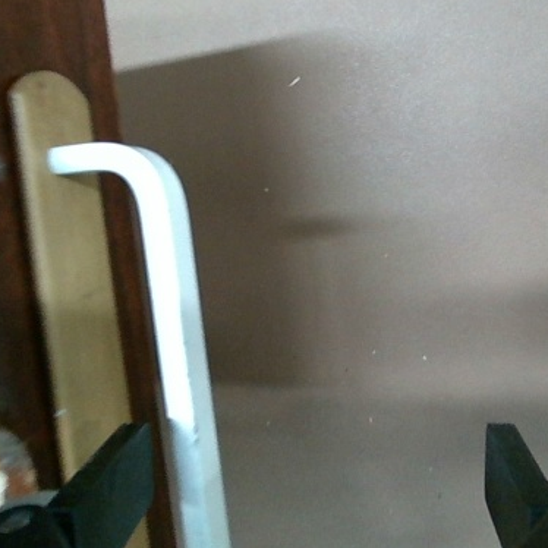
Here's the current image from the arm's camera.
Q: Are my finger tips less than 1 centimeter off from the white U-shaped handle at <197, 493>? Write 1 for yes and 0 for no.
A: 0
